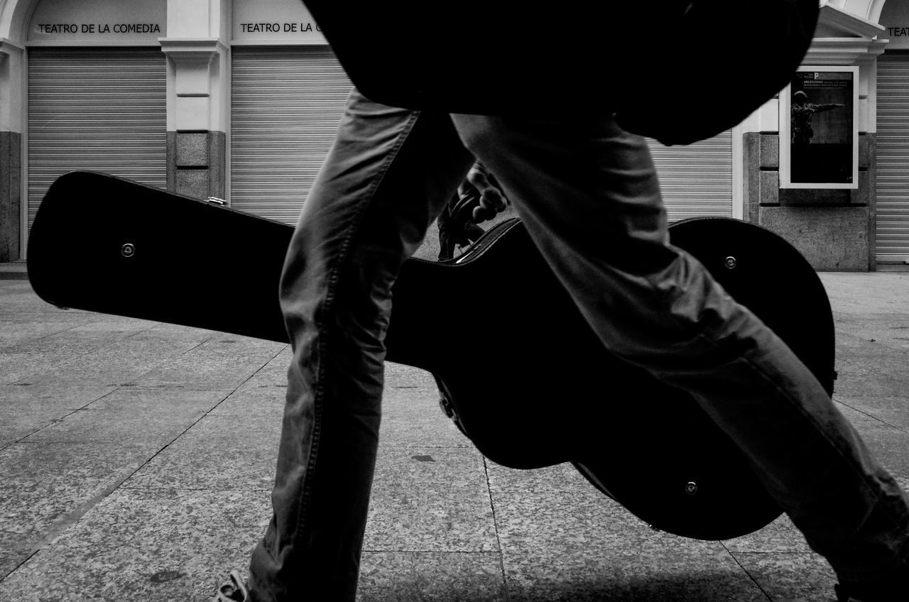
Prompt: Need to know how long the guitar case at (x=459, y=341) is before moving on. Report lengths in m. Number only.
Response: 1.09

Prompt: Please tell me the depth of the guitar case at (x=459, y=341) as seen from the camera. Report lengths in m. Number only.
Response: 1.56

